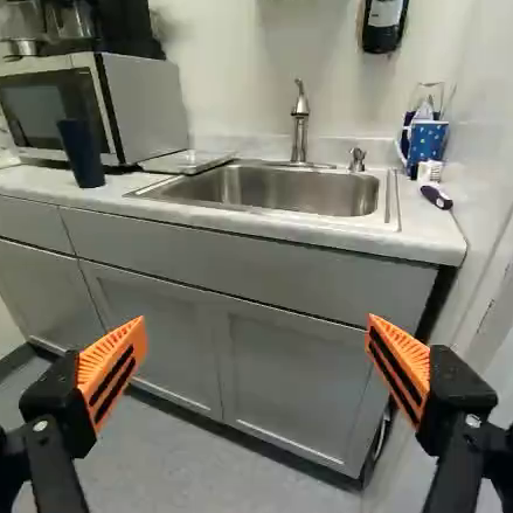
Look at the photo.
**Does the dark tumbler measure less than 5.5 cm from side to side?**
No.

**Which of the dark tumbler and the microwave is at the greater distance from the camera?**
The microwave.

